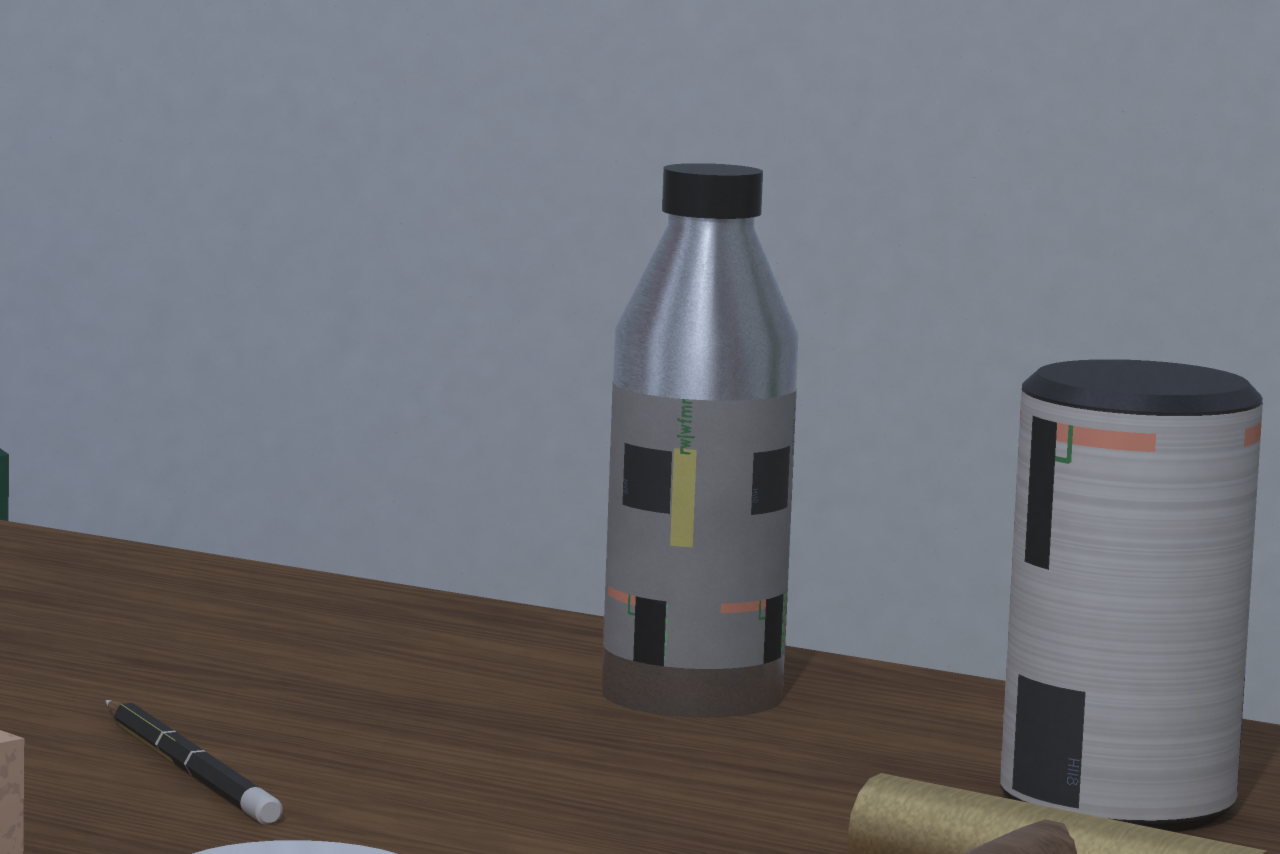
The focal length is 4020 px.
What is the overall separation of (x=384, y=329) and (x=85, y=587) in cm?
238.3

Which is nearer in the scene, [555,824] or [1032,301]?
[555,824]

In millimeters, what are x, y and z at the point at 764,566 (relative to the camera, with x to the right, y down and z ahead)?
(37, 42, 1209)

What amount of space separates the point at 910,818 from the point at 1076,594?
9.3cm

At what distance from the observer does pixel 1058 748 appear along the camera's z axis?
1.100 metres

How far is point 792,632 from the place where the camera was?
3757 mm

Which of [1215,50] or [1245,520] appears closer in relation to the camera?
[1245,520]

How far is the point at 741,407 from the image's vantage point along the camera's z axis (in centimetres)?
119.5

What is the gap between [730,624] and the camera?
1.206m

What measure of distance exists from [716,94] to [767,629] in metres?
2.485

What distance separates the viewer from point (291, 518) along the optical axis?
3.767 meters

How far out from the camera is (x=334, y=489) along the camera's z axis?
12.335 feet

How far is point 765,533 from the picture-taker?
3.962ft

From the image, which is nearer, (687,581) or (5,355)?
(687,581)

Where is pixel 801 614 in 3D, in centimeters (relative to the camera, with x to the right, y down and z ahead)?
(15.1, 17.5, 375.4)

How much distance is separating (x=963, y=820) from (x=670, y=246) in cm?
24.5

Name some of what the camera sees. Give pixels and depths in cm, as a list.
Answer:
- pencil (197, 762): 111.6 cm

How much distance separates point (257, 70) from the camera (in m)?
3.694
